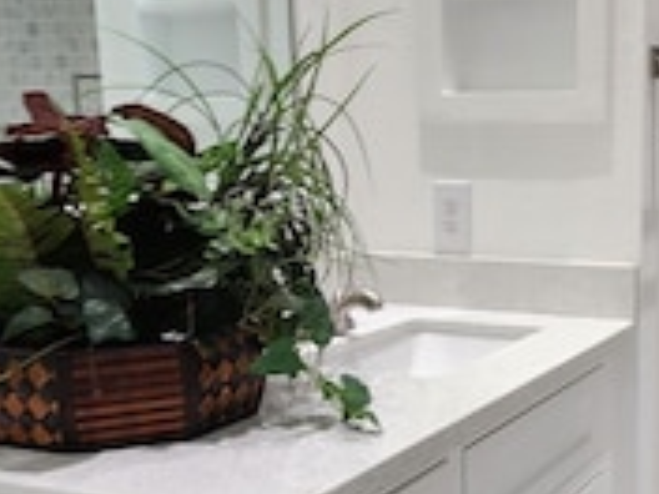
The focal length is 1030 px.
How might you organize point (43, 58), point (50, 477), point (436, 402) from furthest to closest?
point (43, 58) > point (436, 402) > point (50, 477)

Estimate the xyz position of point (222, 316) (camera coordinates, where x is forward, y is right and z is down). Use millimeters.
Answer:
(1182, -107, 79)

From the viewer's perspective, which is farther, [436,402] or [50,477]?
[436,402]

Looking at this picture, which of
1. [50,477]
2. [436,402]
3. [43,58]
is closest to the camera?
[50,477]

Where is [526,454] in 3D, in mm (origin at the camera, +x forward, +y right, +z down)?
(1383, 272, 286)

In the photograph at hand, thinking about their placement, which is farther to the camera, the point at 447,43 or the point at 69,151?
the point at 447,43

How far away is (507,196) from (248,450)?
86 cm

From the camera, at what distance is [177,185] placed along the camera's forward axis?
1178 millimetres

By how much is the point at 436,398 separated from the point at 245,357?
0.78 feet

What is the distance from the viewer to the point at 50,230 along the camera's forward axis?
1.16 m

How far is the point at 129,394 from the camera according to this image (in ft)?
3.68

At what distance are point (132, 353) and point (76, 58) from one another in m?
0.65

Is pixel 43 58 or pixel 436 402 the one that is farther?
pixel 43 58

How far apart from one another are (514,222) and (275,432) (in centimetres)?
78

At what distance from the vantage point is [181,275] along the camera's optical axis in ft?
3.91

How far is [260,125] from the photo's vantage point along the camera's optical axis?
1.24 meters

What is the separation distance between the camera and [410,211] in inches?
75.2

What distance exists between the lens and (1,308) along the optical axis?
117 centimetres

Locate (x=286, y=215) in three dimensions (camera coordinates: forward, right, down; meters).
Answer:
(1.20, -0.04, -0.03)

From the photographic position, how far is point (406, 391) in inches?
51.3

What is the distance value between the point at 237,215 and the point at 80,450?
0.29 m

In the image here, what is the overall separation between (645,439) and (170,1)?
1.09m

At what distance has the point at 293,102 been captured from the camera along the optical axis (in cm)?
125
